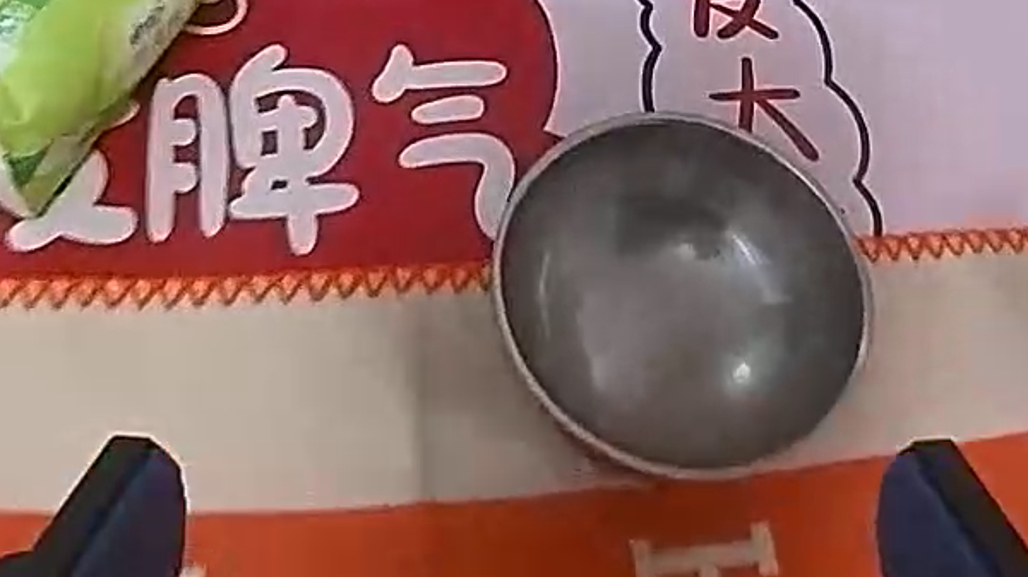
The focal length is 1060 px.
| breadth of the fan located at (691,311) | No fan visible. |
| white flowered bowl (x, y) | White flowered bowl not found. |
